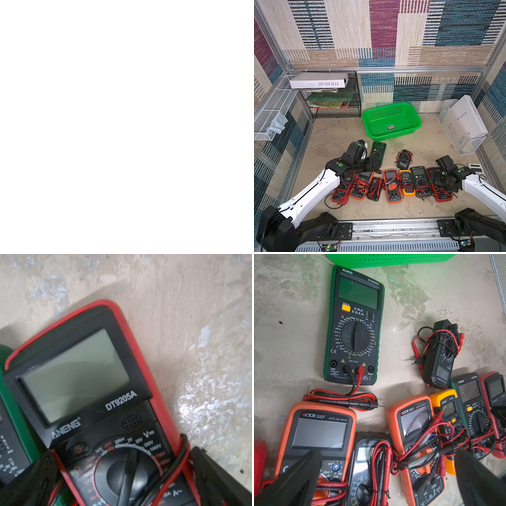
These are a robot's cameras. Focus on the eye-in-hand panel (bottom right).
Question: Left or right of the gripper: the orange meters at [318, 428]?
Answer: Left

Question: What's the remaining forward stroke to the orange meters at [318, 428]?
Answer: Around 0.060 metres

